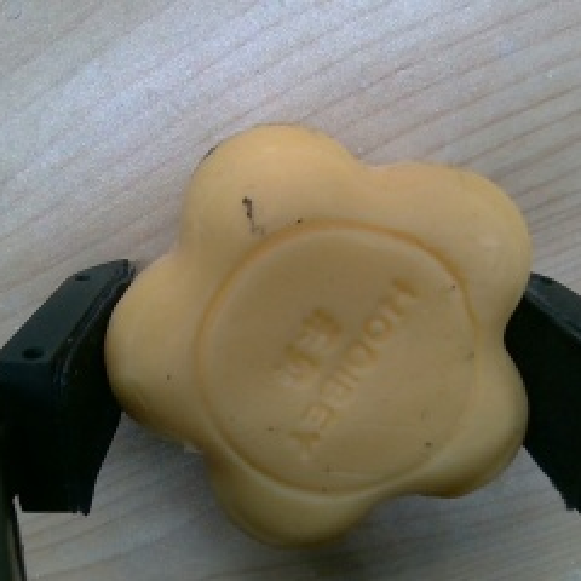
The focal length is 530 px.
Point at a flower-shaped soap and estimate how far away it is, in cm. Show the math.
Pixel: (306, 357)
Edge pixels: (126, 293), (524, 398)
Apparent size = √((524 - 126)² + (398 - 293)²) = 412 px
Real size ≈ 5.3 cm
Distance from the camera = focal length × real size / apparent size = 530 × 5.3 / 412 = 6.8 cm
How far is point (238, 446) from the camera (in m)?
0.07
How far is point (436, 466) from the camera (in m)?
0.07
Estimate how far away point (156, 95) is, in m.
0.10
